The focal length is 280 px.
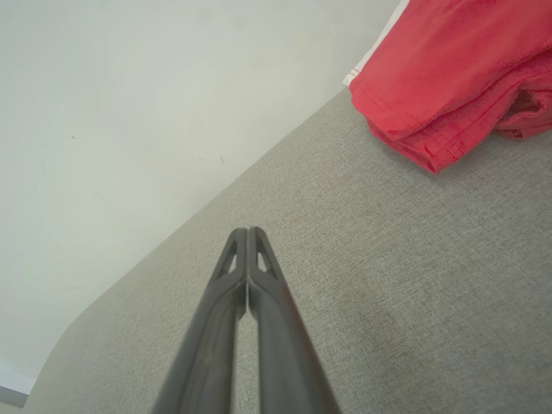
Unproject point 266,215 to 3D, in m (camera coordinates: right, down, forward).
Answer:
(-0.011, 0.010, 0.320)

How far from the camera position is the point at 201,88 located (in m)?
0.559

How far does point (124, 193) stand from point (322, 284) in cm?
58.2

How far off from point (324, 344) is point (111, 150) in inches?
23.51

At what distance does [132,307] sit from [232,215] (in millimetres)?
213

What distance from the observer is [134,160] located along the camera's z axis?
605 mm

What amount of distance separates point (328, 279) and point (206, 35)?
0.503 metres

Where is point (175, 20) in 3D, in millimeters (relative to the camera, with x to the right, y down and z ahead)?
(-176, -325, 502)

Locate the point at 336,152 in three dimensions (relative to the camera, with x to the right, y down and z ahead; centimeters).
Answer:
(6.5, -5.9, 31.4)

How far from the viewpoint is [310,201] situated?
283mm

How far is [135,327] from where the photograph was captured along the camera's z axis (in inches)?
14.00

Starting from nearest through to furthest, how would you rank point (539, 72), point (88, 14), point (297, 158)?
1. point (539, 72)
2. point (297, 158)
3. point (88, 14)

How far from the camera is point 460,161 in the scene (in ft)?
0.662

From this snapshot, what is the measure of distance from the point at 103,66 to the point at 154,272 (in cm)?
39.3

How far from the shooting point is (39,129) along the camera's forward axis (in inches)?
21.65

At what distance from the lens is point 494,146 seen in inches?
7.61

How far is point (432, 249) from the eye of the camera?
0.176 meters

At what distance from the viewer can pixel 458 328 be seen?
142 mm

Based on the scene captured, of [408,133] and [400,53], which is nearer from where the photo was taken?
[408,133]

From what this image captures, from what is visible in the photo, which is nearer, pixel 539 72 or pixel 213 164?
pixel 539 72

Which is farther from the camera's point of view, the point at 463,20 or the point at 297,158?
the point at 297,158

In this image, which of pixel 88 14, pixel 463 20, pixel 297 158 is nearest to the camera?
pixel 463 20

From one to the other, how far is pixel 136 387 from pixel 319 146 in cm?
33.5
